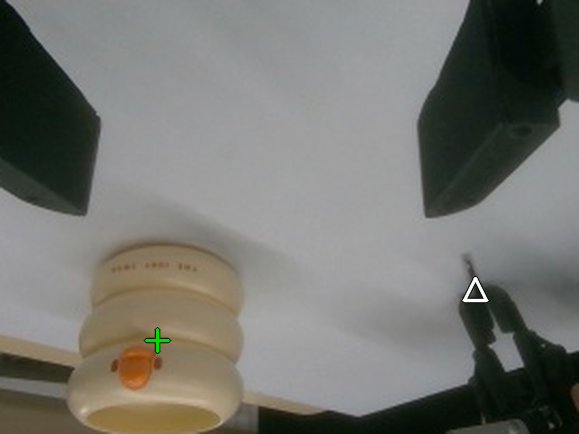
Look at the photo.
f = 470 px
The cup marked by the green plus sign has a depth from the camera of 26.4 cm.
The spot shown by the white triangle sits 37.3 cm from the camera.
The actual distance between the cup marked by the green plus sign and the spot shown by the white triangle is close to 25.1 cm.
